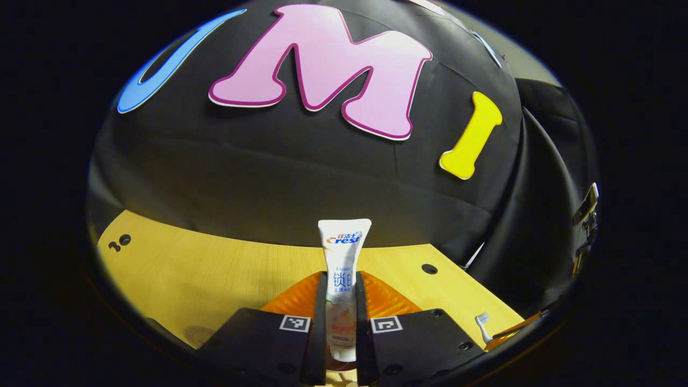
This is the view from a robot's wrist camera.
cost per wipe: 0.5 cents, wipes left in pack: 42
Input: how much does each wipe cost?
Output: 0.5 cents
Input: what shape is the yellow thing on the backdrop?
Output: it's shaped like a capital letter i.
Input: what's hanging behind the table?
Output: there's a dark black cloth or backdrop behind it.
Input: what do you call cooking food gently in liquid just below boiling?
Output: simmering
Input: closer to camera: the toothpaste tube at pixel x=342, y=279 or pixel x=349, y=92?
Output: The toothpaste tube at pixel x=342, y=279
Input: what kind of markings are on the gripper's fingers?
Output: they have small black and white square markers on them.
